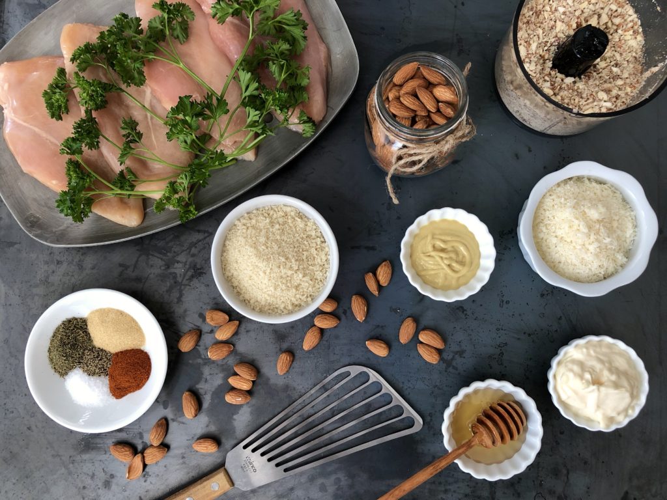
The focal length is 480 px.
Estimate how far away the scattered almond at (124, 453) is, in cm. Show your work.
Edges: (110, 452), (135, 452)
Real span ≈ 2.3 cm
Span in the image = 135 − 110 = 25 px
Depth = focal length × real span / span in the image = 480 × 2.3 / 25 = 44.2 cm
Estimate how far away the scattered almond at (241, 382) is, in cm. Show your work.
Edges: (228, 378), (252, 388)
Real span ≈ 2.3 cm
Span in the image = √((252 − 228)² + (388 − 378)²) = 26 px
Depth = focal length × real span / span in the image = 480 × 2.3 / 26 = 42.5 cm
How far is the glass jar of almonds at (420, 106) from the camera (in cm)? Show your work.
Edges: (418, 51), (418, 176)
Real span ≈ 9.7 cm
Span in the image = 176 − 51 = 125 px
Depth = focal length × real span / span in the image = 480 × 9.7 / 125 = 37.2 cm
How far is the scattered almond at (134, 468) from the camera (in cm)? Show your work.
Edges: (139, 453), (132, 479)
Real span ≈ 2.5 cm
Span in the image = √((139 − 132)² + (479 − 453)²) = 27 px
Depth = focal length × real span / span in the image = 480 × 2.5 / 27 = 44.4 cm
